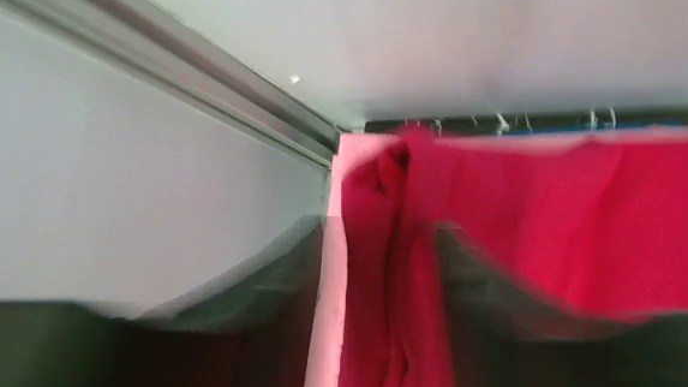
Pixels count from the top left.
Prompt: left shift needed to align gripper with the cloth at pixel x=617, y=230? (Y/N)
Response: N

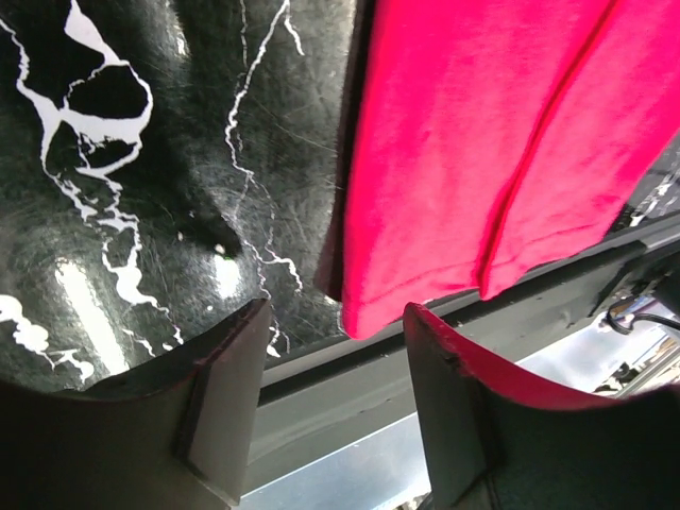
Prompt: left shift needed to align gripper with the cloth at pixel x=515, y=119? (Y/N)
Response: N

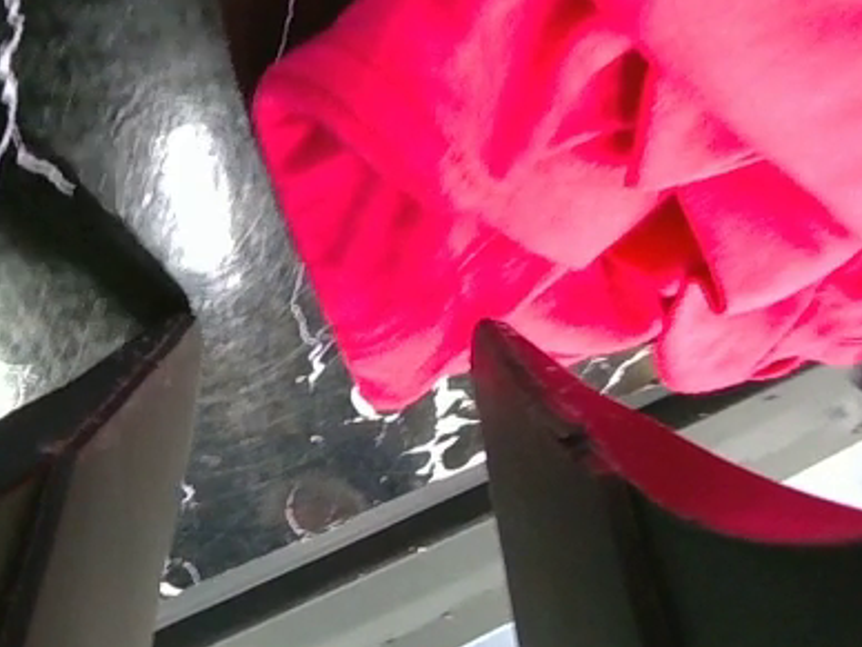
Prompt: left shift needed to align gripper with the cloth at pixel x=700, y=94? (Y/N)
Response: N

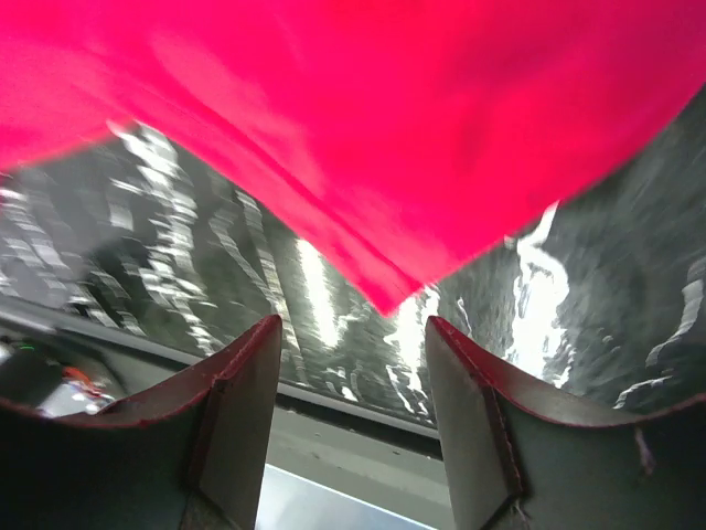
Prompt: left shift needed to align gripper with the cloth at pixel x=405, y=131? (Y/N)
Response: N

